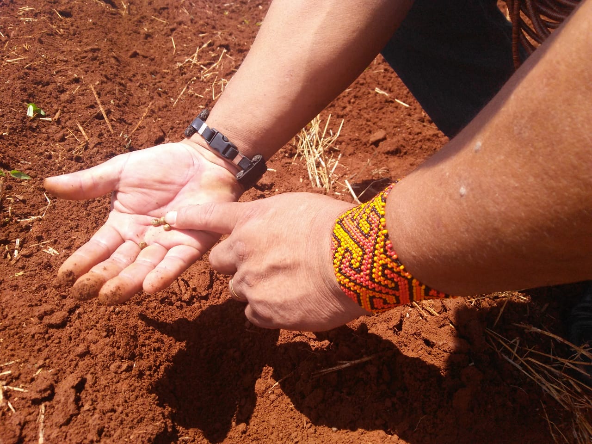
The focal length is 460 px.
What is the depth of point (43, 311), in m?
0.361
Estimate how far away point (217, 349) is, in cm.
39.1
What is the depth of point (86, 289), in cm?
31.2
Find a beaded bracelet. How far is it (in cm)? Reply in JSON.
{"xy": [372, 260], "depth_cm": 27.0}
